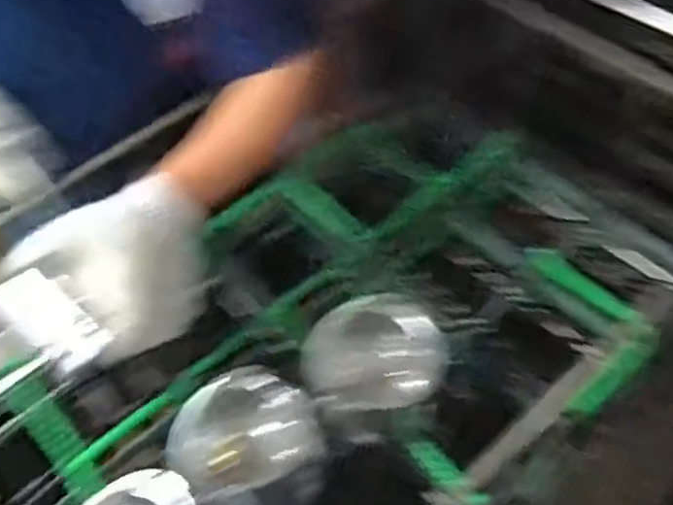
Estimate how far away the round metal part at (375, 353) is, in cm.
64.0
